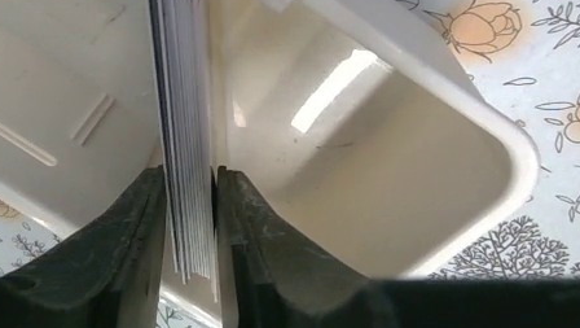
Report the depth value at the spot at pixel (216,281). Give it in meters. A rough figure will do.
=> Its depth is about 0.15 m.
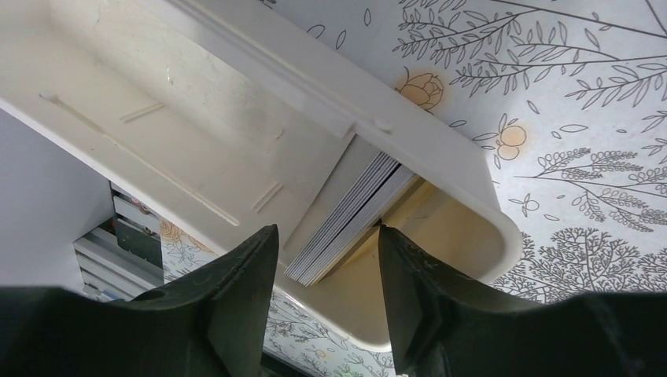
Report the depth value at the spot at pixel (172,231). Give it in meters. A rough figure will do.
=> Its depth is about 0.27 m.
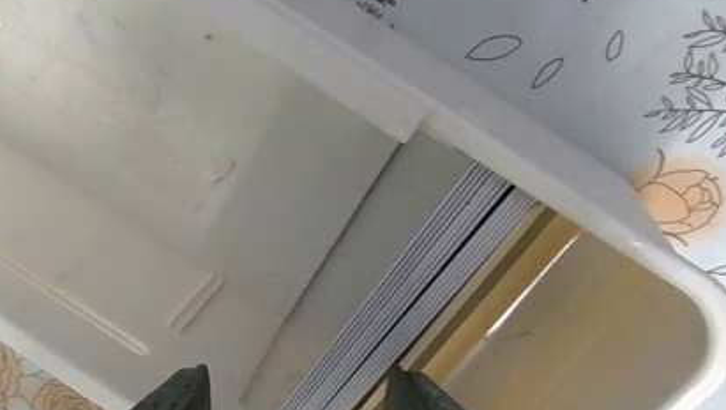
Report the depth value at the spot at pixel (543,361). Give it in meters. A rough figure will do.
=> Its depth is about 0.20 m.
